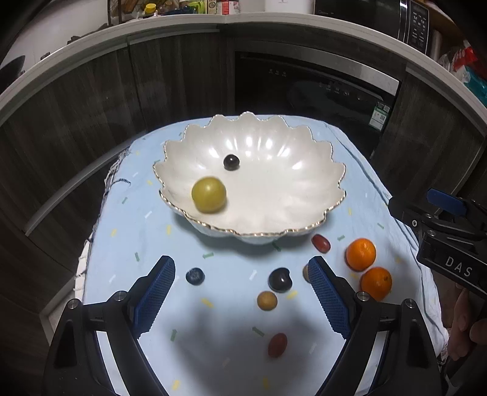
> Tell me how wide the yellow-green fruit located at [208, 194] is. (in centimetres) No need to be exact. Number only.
5
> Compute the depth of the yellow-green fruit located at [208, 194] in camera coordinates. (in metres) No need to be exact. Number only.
0.25
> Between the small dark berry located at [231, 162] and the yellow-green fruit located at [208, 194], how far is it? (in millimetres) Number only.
96
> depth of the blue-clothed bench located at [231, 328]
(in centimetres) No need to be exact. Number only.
18
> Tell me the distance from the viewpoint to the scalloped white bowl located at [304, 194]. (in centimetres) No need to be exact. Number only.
29
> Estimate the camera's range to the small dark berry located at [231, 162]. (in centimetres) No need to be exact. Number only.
31
